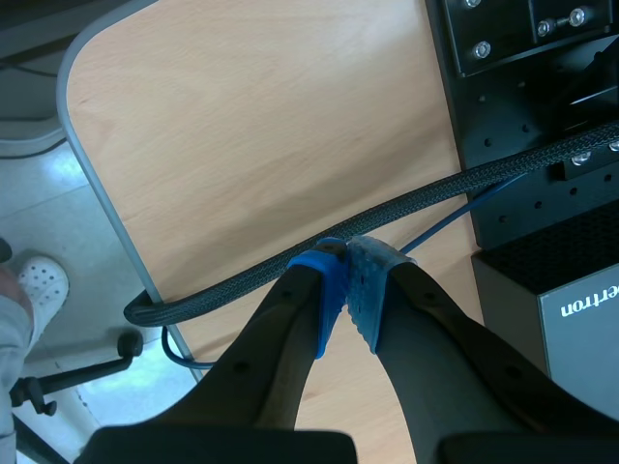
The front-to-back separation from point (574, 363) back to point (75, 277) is 0.744 m.
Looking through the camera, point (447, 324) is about 0.080 m away.
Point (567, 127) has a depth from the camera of 0.270 m.
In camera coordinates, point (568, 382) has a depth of 0.251 m.
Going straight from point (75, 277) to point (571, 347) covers 1.088 m.
